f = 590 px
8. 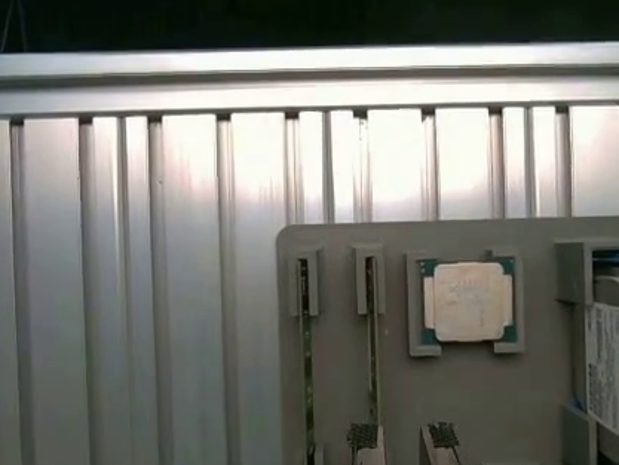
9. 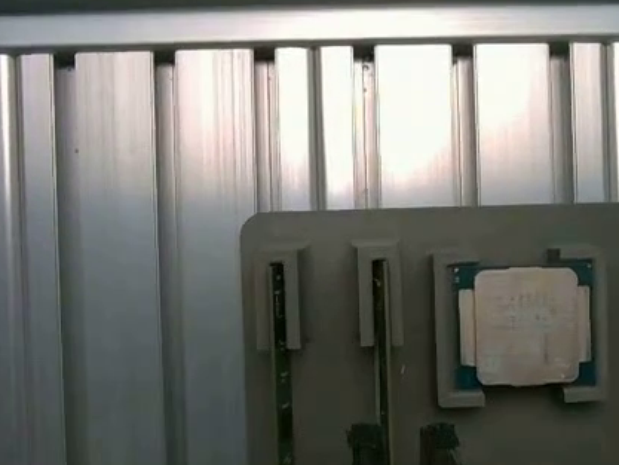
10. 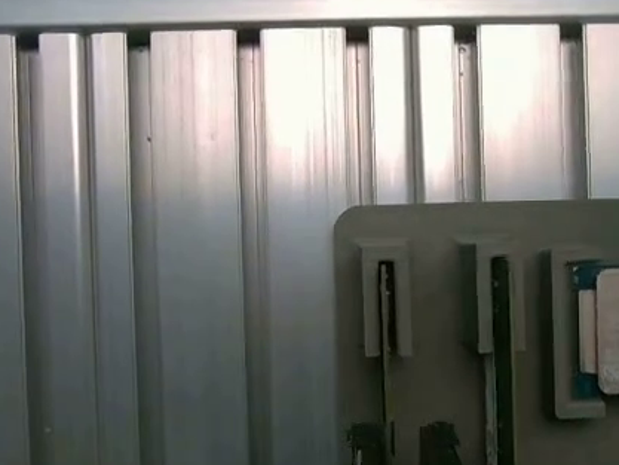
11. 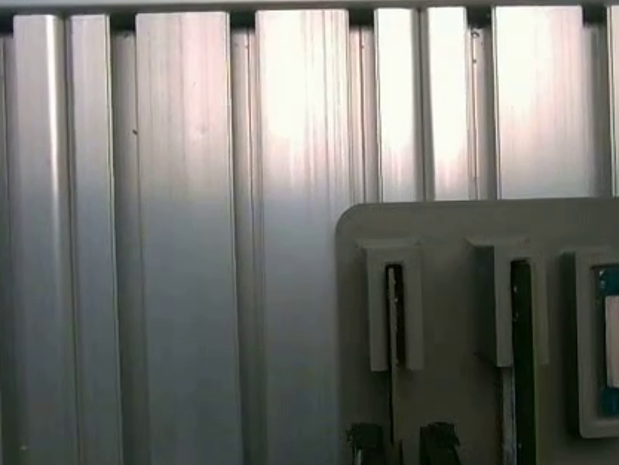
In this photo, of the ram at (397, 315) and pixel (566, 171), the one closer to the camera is the ram at (397, 315).
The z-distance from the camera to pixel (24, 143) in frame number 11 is 0.20 metres.
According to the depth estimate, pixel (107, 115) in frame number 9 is 0.24 metres from the camera.
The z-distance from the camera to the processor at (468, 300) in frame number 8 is 0.31 metres.
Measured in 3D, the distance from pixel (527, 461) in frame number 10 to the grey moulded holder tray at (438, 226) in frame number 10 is 0.09 metres.
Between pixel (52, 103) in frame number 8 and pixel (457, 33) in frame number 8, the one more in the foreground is pixel (52, 103) in frame number 8.
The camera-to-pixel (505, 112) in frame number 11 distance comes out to 0.19 metres.
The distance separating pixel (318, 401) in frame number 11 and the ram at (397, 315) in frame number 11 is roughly 0.05 metres.
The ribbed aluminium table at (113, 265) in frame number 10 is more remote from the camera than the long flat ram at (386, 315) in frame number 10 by 0.04 metres.
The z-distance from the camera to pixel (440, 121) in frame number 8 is 0.34 metres.
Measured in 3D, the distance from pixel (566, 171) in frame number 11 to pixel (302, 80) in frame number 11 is 0.09 metres.
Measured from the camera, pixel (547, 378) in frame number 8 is 0.32 metres away.
